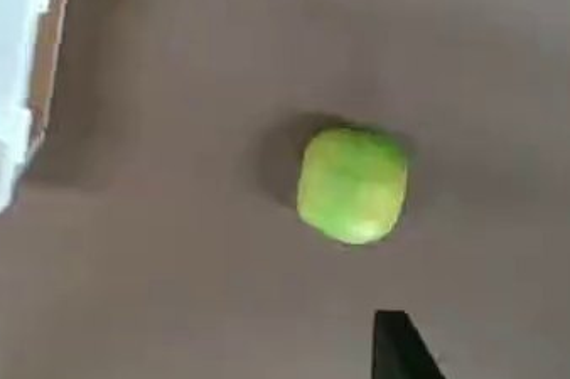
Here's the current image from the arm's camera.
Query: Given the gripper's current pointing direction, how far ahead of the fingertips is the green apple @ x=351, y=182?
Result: 11.2 inches.
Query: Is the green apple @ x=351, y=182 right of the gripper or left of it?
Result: From what I can see, right.
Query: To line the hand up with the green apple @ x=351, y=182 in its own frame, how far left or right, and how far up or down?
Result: You'd move 3.6 inches to the right and 1.4 inches down.
